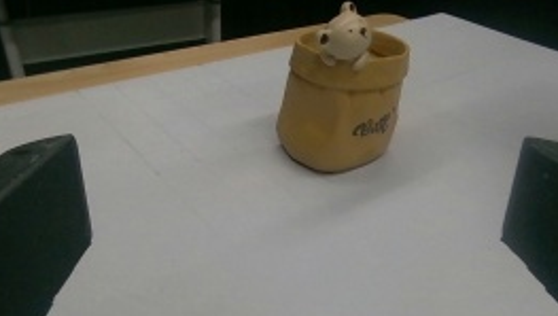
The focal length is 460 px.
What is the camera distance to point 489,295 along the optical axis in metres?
0.227

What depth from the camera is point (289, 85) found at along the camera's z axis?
0.308m

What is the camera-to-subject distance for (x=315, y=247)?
0.818ft

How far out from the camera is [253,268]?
23.2cm

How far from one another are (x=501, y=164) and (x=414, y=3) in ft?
4.661

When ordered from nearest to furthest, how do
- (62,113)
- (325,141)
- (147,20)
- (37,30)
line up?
(325,141), (62,113), (37,30), (147,20)

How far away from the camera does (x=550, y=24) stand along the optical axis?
1.244m

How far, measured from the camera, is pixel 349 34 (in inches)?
10.17

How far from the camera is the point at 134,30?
173.6 cm

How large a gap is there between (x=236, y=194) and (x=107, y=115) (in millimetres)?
144

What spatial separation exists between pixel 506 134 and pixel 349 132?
16.4cm

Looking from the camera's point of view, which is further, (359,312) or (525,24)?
(525,24)

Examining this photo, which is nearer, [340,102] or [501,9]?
[340,102]

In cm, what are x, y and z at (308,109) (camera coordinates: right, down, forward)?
(1.9, -3.1, 29.6)

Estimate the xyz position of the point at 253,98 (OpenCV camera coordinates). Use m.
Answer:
(-0.022, -0.051, 0.404)

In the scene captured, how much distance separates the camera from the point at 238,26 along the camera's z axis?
7.685ft

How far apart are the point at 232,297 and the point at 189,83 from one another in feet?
0.838

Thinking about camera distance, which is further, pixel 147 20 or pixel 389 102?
pixel 147 20

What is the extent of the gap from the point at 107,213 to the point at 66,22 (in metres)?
1.551

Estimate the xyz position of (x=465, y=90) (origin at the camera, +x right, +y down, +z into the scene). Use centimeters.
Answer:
(18.1, -6.5, 45.3)

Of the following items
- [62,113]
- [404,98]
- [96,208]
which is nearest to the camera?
[96,208]

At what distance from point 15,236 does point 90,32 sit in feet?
5.772

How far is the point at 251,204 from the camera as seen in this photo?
0.277 meters
